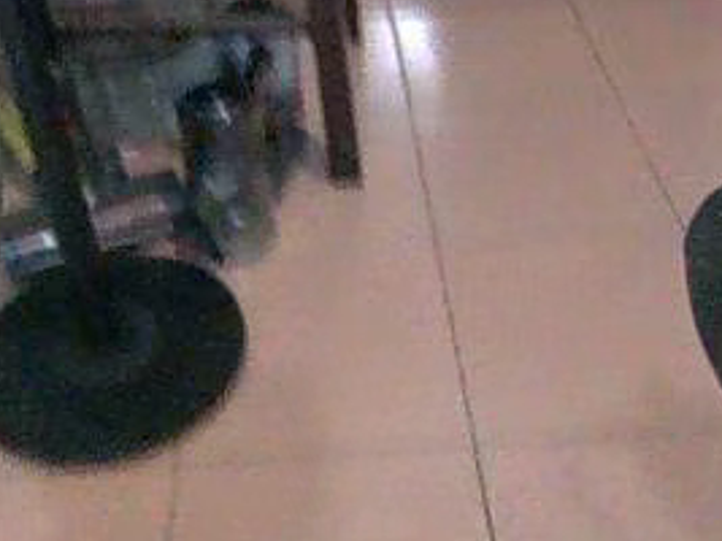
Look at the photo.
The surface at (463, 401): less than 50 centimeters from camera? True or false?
False
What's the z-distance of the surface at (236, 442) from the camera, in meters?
1.065 meters.
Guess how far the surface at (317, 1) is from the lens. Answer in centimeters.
115.5 centimeters, roughly.
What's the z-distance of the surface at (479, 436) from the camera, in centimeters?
Estimated at 105.7 centimeters.
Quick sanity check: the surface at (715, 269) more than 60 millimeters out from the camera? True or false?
True
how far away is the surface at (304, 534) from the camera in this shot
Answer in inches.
39.2 inches.
